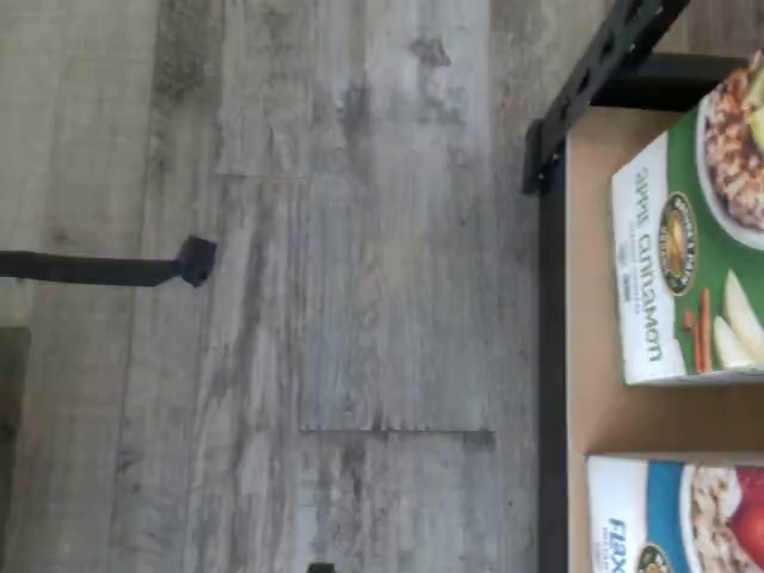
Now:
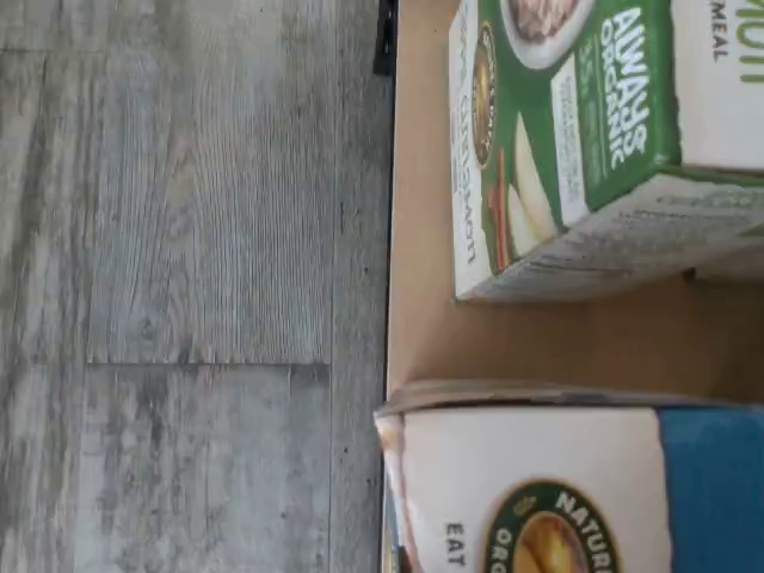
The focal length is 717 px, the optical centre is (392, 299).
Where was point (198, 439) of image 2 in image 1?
[390, 494]
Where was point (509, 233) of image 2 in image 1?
[714, 349]
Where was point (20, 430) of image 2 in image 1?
[247, 487]
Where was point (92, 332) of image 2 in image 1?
[304, 405]
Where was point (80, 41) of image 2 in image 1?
[288, 168]
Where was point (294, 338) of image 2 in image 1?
[465, 410]
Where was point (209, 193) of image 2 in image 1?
[393, 291]
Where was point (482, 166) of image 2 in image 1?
[676, 294]
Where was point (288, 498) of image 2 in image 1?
[464, 544]
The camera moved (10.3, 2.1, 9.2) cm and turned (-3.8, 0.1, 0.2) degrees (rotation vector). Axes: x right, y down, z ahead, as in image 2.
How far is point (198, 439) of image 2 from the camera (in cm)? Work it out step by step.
Same point in image 1: (390, 494)
Lens distortion: small
With the camera's turn undone = (390, 494) rotated by (3.8, -0.1, -0.2) degrees = (389, 444)
Parallax in x = 389 - 198 = 191 px
Pixels from centre = 389 - 392 = -3 px
Depth = (focal length * move right - pixels from centre * move ahead) / parallax = (717 * 10.3 - (-3) * 9.2) / 191 = (7385.1 - (-27.6)) / 191 = 7412.7 / 191 = 38.8 cm
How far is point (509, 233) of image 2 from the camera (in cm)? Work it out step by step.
Same point in image 1: (714, 349)
Lens distortion: small
With the camera's turn undone = (714, 349) rotated by (3.8, -0.1, -0.2) degrees = (712, 300)
Parallax in x = 712 - 509 = 203 px
Pixels from centre = 712 - 392 = 320 px
Depth = (focal length * move right - pixels from centre * move ahead) / parallax = (717 * 10.3 - 320 * 9.2) / 203 = (7385.1 - 2944) / 203 = 4441.1 / 203 = 21.9 cm
